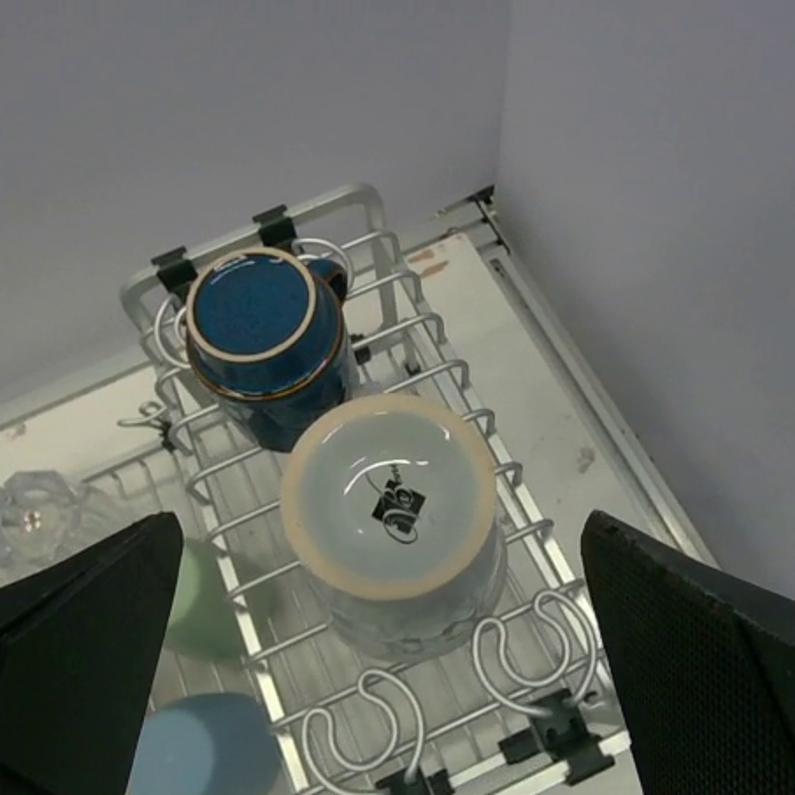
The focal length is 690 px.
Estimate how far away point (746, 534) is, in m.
0.509
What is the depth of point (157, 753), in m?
0.361
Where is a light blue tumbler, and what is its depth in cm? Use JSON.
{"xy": [206, 755], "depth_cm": 35.9}
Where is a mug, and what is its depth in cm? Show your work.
Pixel: (390, 487)
Opposite edges: (290, 542), (495, 515)
Apparent size = √((495 − 290)² + (542 − 515)²) = 207 px
Physical size ≈ 6.2 cm
Distance = focal length × physical size / apparent size = 690 × 6.2 / 207 = 20.7 cm
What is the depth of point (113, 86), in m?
0.437
